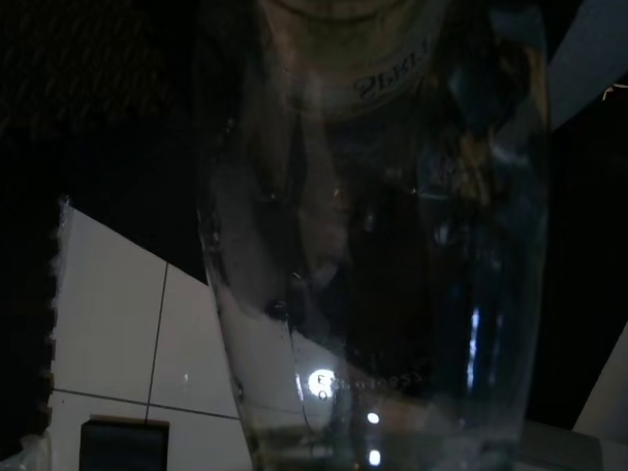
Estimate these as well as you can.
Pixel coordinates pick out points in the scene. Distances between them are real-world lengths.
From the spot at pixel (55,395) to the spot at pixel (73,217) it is 0.261 m.
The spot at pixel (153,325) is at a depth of 0.622 m.
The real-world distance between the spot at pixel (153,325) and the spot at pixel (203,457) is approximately 0.211 m.
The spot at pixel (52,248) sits 0.591 m from the camera.
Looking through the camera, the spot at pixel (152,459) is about 0.624 m away.
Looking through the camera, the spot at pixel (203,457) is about 0.630 m away.
